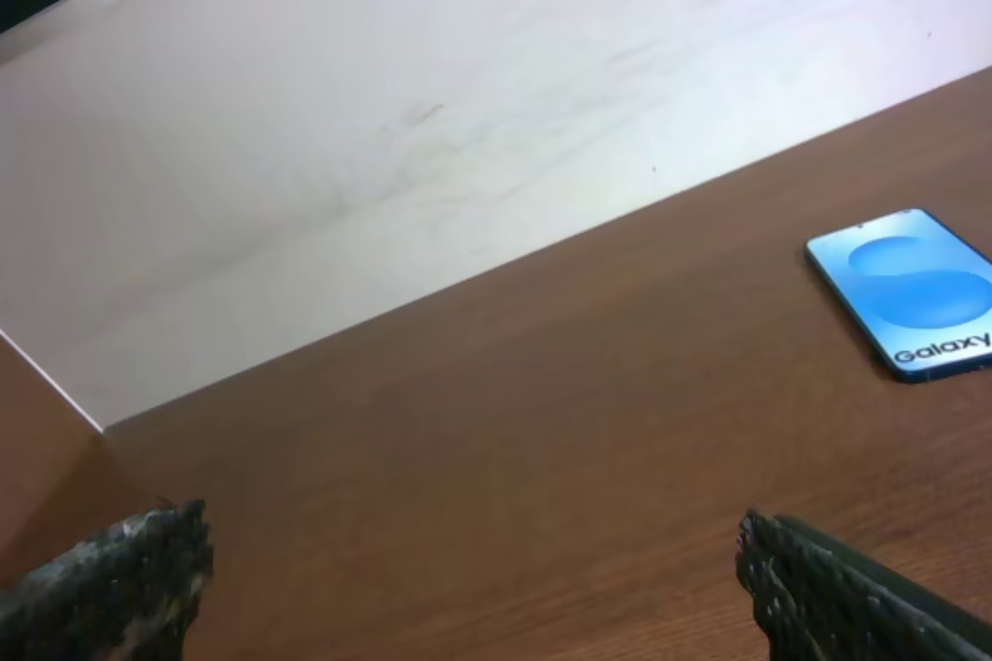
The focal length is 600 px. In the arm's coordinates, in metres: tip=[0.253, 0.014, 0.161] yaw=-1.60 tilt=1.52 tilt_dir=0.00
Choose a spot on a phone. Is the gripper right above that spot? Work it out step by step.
Phone: pixel (939, 294)
Where the gripper would land: below the picture
Error right in the picture: about 0.202 m
Error up in the picture: about 0.231 m
Picture right, in the arm's axes = (cos(yaw), sin(yaw)) = (cos(-1.60), sin(-1.60)) = (-0.029, -1.000)
Picture up, in the arm's axes = (-sin(yaw), cos(yaw)) = (1.000, -0.029)
Move = error right * picture right + error up * picture up = 0.202 * (-0.029, -1.000) + 0.231 * (1.000, -0.029) = (0.225, -0.209) m
Goal = tip + move = (0.253, 0.014) + (0.225, -0.209) = (0.478, -0.195) m
Length of the move = sqrt(0.225^2 + (-0.209)^2) = 0.307 m
Lined up (within 0.02 m)? 0.307 >= 0.02, so no
